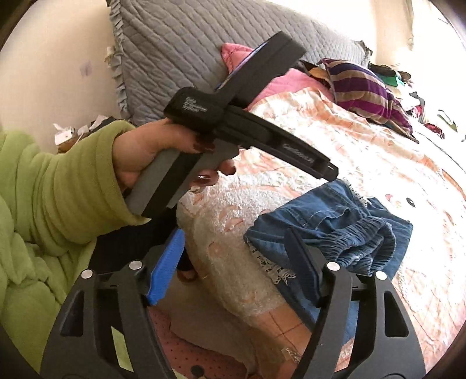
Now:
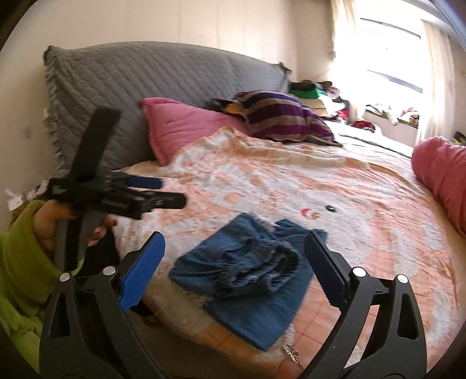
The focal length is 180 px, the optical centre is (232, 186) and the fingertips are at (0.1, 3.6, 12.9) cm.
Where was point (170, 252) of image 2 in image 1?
[248, 206]
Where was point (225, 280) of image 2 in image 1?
[330, 255]
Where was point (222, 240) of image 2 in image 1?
[317, 204]
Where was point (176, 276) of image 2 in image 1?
[255, 237]
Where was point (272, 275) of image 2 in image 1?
[371, 260]
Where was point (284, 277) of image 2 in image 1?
[379, 265]
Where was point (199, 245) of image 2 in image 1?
[285, 203]
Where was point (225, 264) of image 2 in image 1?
[325, 235]
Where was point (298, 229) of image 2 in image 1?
[389, 213]
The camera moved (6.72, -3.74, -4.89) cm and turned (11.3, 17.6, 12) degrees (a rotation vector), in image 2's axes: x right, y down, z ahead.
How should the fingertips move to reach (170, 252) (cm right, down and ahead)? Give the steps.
In image 1: (248, 206)
Lens distortion: too large to triangulate
Estimated depth ≈ 30.3 cm
Right of the camera ≈ -11.4 cm
Down from the camera ≈ 12.3 cm
From the fingertips = (right, down, depth) - fingertips = (-11.4, 12.3, 30.3) - (0.1, 3.6, 12.9) = (-11.5, 8.7, 17.4) cm
Is that point where the fingertips would close? no
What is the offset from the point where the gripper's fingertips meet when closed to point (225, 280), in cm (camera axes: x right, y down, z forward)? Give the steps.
In image 1: (330, 255)
Lens distortion: too large to triangulate
Estimated depth ≈ 20.1 cm
Right of the camera ≈ -0.8 cm
Down from the camera ≈ 11.6 cm
From the fingertips = (right, down, depth) - fingertips = (-0.8, 11.6, 20.1) - (0.1, 3.6, 12.9) = (-0.9, 8.0, 7.2) cm
Is that point where the fingertips would close? no
